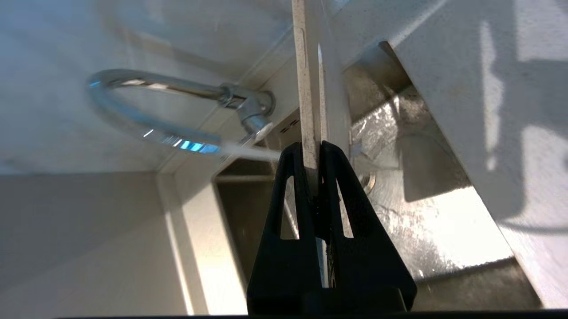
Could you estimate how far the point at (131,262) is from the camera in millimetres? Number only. 760
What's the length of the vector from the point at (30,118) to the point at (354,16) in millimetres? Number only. 611
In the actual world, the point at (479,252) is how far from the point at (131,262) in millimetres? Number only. 807
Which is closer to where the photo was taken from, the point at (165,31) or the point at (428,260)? point at (165,31)
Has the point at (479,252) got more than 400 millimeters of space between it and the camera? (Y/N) Y
